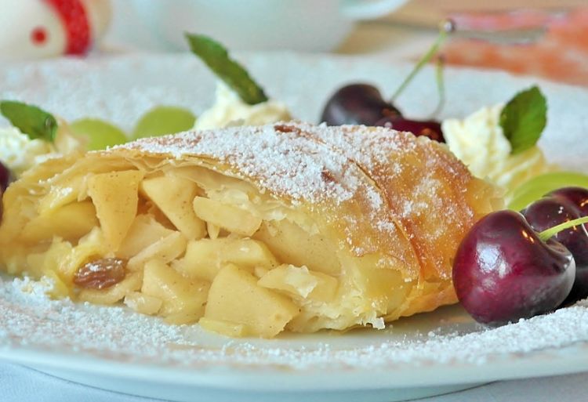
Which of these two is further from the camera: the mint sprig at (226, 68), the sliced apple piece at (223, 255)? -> the mint sprig
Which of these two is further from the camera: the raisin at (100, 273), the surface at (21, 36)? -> the surface at (21, 36)
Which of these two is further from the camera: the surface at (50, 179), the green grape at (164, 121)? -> the green grape at (164, 121)
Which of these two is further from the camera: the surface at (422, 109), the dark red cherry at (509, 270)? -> the surface at (422, 109)
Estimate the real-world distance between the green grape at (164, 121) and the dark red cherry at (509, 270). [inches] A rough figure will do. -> approximately 6 in
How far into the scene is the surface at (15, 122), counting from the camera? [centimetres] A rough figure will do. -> approximately 35 cm
